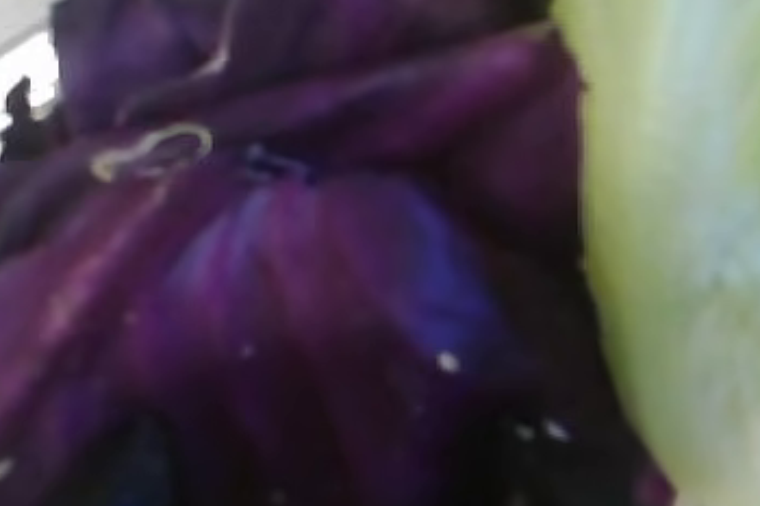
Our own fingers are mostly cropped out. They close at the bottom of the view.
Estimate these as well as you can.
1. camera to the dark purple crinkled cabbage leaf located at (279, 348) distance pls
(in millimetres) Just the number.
102
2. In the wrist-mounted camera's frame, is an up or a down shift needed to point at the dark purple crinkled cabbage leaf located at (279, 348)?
up
